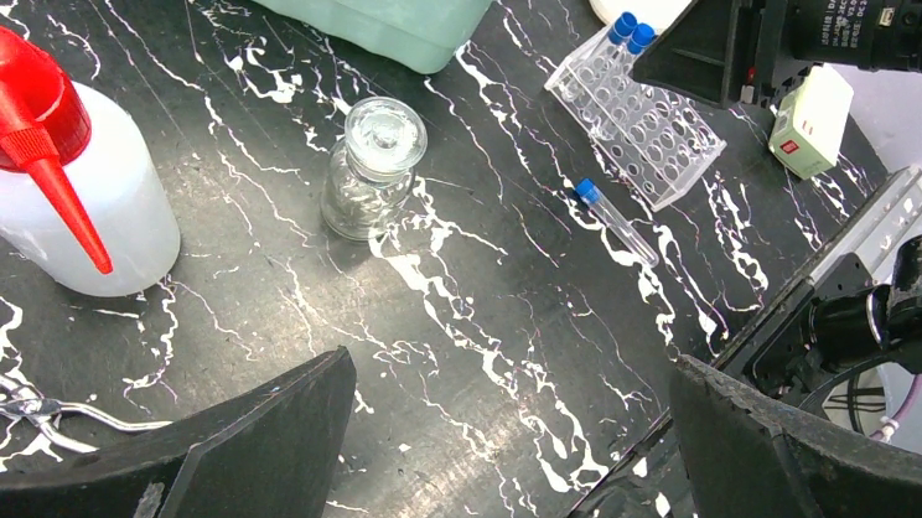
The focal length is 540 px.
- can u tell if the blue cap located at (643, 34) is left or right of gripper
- right
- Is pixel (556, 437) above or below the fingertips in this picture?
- below
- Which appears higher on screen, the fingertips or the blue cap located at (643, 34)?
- the blue cap located at (643, 34)
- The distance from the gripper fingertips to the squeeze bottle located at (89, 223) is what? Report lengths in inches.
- 5.0 inches
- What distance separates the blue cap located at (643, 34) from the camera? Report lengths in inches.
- 13.6 inches
